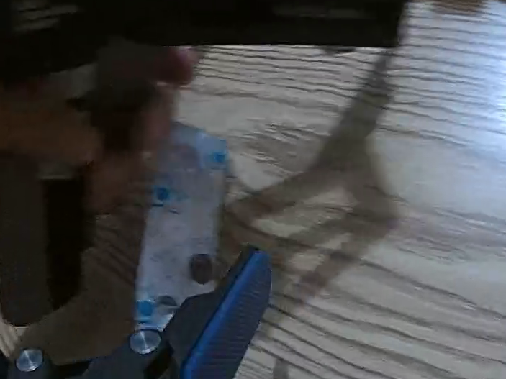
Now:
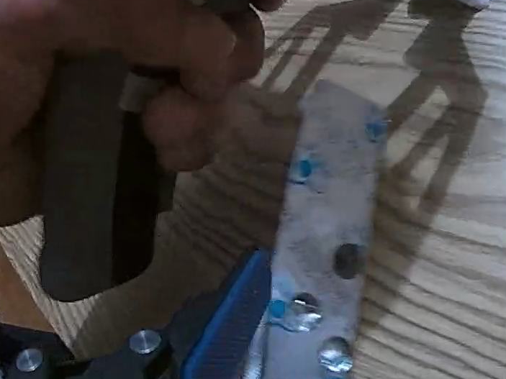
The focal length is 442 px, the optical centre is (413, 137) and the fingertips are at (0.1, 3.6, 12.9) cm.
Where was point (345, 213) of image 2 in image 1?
[196, 228]
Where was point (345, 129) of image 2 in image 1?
[192, 159]
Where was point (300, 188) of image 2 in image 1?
[159, 209]
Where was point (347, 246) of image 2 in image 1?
[200, 255]
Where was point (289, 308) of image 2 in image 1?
[156, 308]
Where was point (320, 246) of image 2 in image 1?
[178, 256]
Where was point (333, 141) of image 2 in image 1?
[184, 169]
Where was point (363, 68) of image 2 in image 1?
[224, 98]
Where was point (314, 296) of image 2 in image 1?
[180, 294]
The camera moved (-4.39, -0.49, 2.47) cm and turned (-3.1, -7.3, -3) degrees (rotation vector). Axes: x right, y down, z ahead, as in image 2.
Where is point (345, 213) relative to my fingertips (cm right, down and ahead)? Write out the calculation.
In image 1: (196, 228)
Lens distortion: too large to triangulate
Depth by eye: about 14.4 cm
Right of the camera = (x - centre x) * depth / focal length = (345 - 413) * 14.4 / 442 = -2.2 cm
Down from the camera = (y - centre y) * depth / focal length = (213 - 137) * 14.4 / 442 = 2.5 cm
Offset = (right, down, depth) - fingertips = (-2.2, 2.5, 14.4) - (0.1, 3.6, 12.9) = (-2.3, -1.1, 1.5) cm
Between the fingers? no
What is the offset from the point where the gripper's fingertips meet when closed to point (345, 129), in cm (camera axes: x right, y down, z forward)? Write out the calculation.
In image 1: (192, 159)
Lens distortion: too large to triangulate
Depth by eye: about 15.5 cm
Right of the camera = (x - centre x) * depth / focal length = (345 - 413) * 15.5 / 442 = -2.4 cm
Down from the camera = (y - centre y) * depth / focal length = (129 - 137) * 15.5 / 442 = -0.3 cm
Offset = (right, down, depth) - fingertips = (-2.4, -0.3, 15.5) - (0.1, 3.6, 12.9) = (-2.5, -3.9, 2.6) cm
Between the fingers? no
